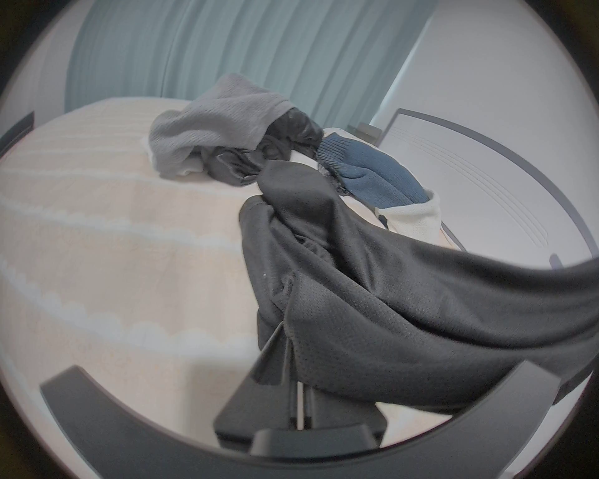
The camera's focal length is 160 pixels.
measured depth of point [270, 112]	18 centimetres
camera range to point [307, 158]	29 centimetres
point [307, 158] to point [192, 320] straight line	30 centimetres
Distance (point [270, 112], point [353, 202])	21 centimetres
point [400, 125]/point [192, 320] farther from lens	point [400, 125]
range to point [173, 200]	13 centimetres
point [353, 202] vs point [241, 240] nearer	point [241, 240]
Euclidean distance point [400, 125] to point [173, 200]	126 centimetres
